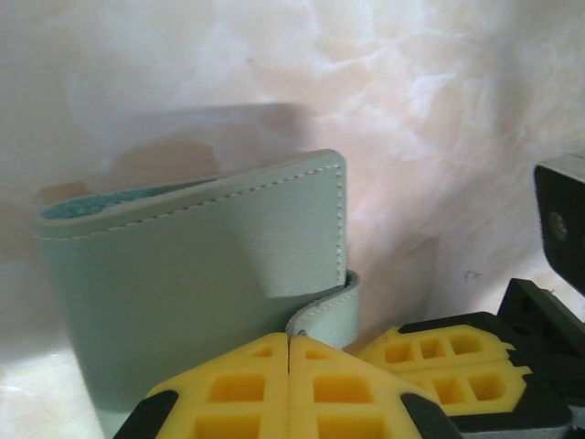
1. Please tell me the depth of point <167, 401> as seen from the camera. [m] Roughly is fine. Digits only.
0.06
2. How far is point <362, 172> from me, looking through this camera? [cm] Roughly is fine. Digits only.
12
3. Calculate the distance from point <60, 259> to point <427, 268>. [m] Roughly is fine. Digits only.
0.14
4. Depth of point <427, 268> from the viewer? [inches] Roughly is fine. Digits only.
6
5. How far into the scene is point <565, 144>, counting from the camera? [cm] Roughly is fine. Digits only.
18
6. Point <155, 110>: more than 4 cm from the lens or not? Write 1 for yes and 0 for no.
1
